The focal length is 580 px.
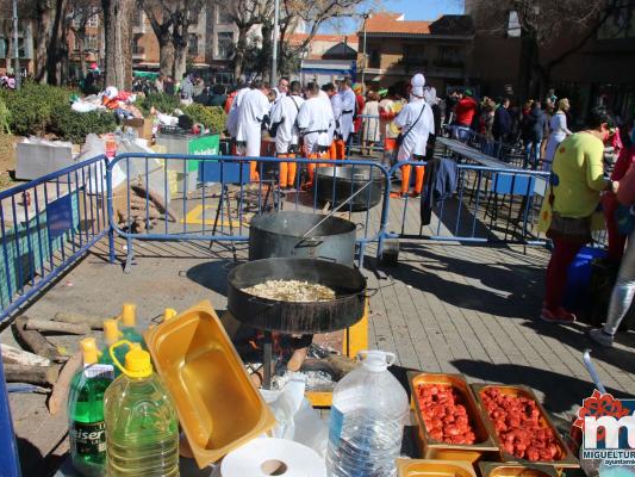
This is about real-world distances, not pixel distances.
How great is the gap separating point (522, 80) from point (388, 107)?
25566mm

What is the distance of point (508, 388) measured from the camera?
3249mm

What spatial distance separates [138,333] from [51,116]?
13339 mm

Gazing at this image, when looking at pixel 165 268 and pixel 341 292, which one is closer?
pixel 341 292

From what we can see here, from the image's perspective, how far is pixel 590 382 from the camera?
15.9 ft

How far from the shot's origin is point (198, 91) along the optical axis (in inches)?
1464

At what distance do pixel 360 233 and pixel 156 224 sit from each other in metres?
3.15

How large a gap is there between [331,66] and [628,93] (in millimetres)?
16018

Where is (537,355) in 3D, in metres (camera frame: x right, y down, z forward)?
(2.01, 1.07, 5.29)

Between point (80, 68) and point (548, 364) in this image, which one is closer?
point (548, 364)

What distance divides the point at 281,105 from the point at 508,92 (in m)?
9.52

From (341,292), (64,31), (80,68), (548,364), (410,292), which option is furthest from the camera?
(80,68)

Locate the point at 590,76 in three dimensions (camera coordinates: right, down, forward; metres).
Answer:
(14.19, -8.40, 30.22)

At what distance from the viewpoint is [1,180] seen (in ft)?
34.3

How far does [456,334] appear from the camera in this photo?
5627mm

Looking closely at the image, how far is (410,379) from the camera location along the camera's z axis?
3192 mm

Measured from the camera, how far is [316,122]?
1174 cm

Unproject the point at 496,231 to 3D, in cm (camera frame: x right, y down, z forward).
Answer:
(300, -11, 974)

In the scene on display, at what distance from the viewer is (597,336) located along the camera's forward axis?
5.56 m

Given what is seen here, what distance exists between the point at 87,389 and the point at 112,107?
13.6 m

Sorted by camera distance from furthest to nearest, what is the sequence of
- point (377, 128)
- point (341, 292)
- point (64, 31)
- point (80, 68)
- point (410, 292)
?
point (80, 68) → point (64, 31) → point (377, 128) → point (410, 292) → point (341, 292)

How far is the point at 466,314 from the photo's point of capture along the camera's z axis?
6182mm

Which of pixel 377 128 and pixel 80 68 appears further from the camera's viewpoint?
pixel 80 68
